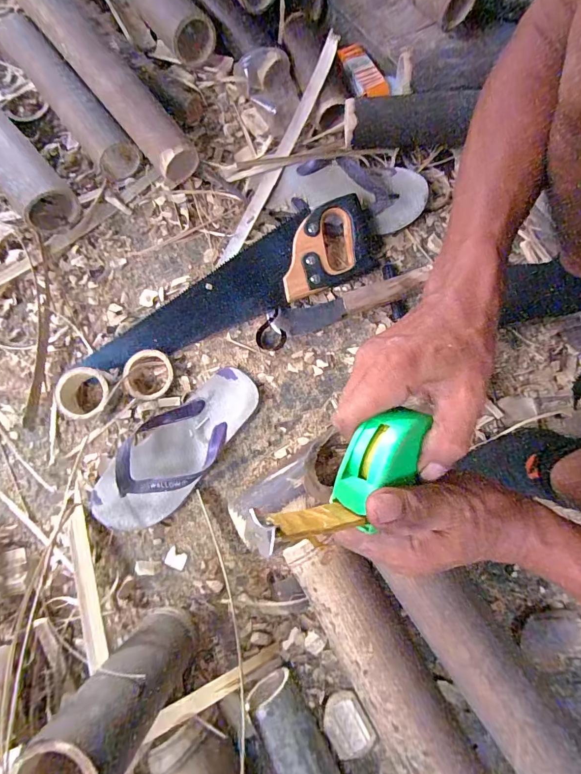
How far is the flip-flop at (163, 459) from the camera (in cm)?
49.6
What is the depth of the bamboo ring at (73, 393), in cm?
52.2
